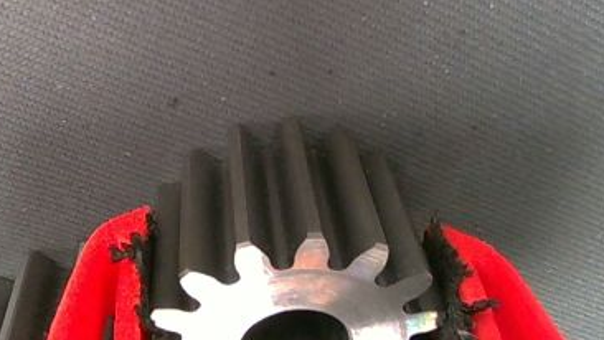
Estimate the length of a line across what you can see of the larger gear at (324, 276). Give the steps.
True size ≈ 3.5 cm
Edge pixels: (154, 276), (429, 276)
Apparent size = 429 - 154 = 275 px
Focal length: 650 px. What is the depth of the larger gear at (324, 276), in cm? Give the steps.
Distance = focal length * true size / apparent size = 650 * 3.5 / 275 = 8.3 cm
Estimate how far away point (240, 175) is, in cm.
8.8
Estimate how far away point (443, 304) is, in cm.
8.2
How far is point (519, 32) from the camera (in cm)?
9.5
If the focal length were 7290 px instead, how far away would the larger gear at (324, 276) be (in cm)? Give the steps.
Distance = focal length * true size / apparent size = 7290 * 3.5 / 275 = 92.8 cm
